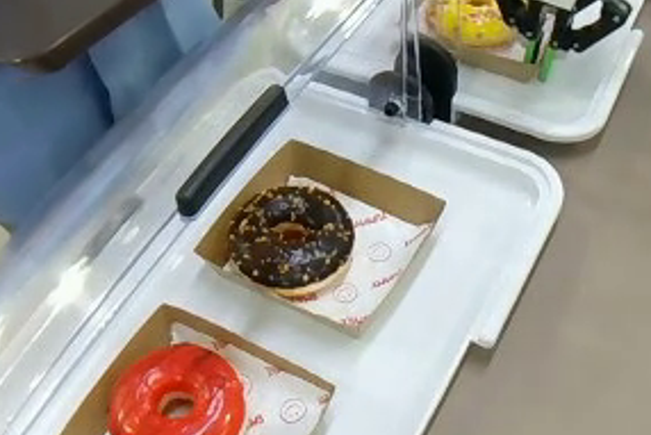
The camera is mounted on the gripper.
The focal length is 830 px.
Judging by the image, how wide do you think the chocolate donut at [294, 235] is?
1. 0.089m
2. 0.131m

1. 0.089m

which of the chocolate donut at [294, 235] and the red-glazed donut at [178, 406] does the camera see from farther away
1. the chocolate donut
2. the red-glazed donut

1. the chocolate donut

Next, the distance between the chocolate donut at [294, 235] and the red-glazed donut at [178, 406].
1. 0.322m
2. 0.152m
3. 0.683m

2. 0.152m

